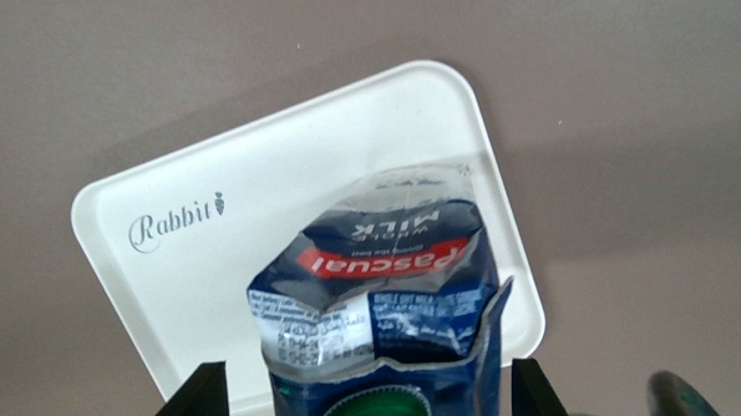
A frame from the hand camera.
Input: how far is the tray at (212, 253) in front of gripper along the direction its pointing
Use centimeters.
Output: That'd be 18.1 cm.
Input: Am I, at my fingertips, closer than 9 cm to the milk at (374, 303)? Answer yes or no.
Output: Yes
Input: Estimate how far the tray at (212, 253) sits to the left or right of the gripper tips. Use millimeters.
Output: My estimate is 123 mm to the left.
